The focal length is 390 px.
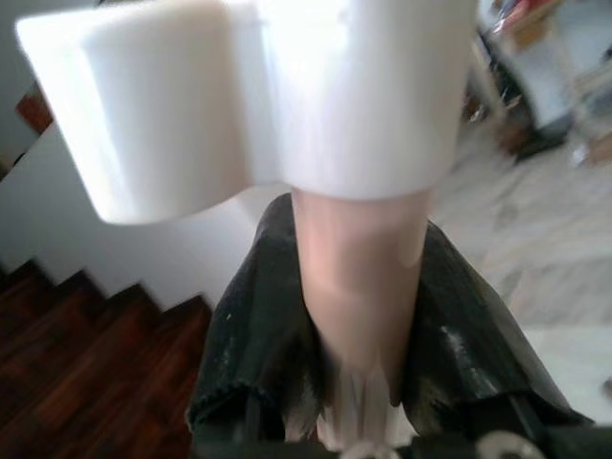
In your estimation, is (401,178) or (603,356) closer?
(401,178)

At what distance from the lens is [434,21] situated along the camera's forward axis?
0.048 m

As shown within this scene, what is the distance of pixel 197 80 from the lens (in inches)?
2.07

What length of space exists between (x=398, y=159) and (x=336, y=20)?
20 mm

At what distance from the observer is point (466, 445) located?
67 mm

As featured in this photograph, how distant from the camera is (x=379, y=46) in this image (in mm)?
48

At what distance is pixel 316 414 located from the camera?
0.065 m

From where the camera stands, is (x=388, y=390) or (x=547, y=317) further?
(x=547, y=317)

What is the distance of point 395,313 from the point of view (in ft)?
0.192

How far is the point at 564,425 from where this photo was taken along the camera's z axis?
0.063m

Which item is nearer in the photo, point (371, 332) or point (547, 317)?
point (371, 332)

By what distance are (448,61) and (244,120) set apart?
0.099 feet

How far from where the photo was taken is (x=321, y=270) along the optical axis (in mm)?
59

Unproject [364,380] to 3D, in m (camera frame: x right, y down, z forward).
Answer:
(0.009, 0.024, 0.062)

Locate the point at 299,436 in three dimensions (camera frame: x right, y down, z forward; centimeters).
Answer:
(-0.1, 3.3, 6.1)

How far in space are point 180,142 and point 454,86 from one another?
4.0 centimetres

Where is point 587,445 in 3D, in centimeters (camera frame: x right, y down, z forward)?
(5.4, 4.1, 7.4)

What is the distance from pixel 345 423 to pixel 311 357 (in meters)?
0.017

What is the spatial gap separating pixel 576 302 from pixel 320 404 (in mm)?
1201

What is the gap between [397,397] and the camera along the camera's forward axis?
2.61 inches
